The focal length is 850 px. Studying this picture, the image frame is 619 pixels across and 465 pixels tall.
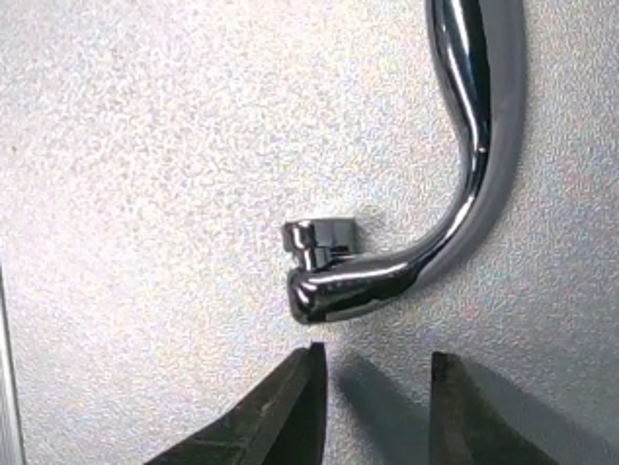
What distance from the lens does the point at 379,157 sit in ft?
0.50

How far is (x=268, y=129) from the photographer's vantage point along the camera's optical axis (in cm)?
16.0

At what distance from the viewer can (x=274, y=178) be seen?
160 mm

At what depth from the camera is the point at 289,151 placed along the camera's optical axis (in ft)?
0.52

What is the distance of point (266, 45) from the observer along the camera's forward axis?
0.16 m

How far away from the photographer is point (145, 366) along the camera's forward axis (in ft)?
0.56

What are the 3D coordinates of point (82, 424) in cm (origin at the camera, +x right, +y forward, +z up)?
(-4.5, 17.4, -3.8)

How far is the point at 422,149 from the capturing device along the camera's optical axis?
15.1cm

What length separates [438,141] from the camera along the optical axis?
0.15 meters

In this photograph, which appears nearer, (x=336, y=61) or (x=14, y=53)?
(x=336, y=61)

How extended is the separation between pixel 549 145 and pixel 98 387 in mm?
99

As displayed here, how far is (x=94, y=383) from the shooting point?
6.81 inches

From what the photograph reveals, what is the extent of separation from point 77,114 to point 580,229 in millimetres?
99

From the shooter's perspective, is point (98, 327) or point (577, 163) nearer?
point (577, 163)

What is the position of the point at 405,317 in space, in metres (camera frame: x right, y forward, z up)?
(0.018, 0.154, -0.016)

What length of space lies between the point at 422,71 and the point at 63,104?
7.2 centimetres

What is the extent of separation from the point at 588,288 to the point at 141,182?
8.7 cm

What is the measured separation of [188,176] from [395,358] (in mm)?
52

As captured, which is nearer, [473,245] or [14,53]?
[473,245]

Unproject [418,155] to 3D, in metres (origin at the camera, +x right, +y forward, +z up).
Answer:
(0.020, 0.152, 0.014)
